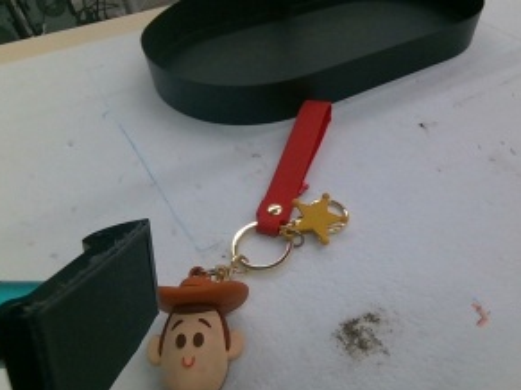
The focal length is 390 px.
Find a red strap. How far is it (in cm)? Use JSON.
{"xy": [287, 185], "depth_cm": 21.6}
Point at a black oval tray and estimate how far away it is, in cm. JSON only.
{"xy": [247, 58], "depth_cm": 31.7}
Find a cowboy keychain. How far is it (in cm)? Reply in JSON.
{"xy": [192, 351], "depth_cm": 14.2}
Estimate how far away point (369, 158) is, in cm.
24.2
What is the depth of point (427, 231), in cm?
20.5
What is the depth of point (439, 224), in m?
0.208
